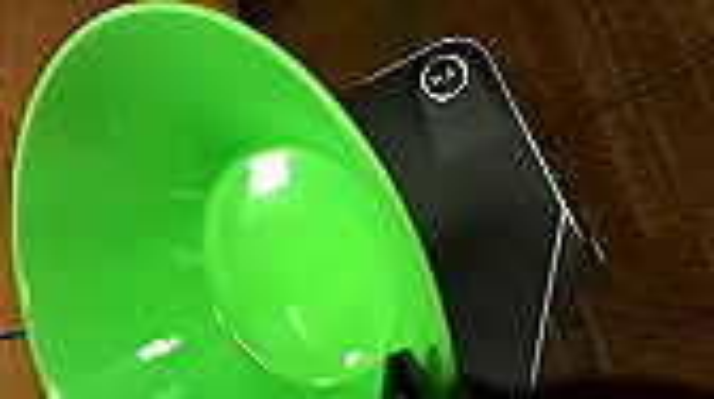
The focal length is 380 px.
In terms of distance from the camera, does point (711,201) exceed point (36,167)?

yes

Give me the depth of point (57,362).

6.4 inches

Give me the range from the camera to point (388,278).

6.0 inches

Quick one: point (435,27) nearer the lens than point (461,205)?

no

Any idea how far point (461,205) is from point (36,167)?

15.7 inches

Along the viewing direction, how far away is point (703,362)?

23.1 inches

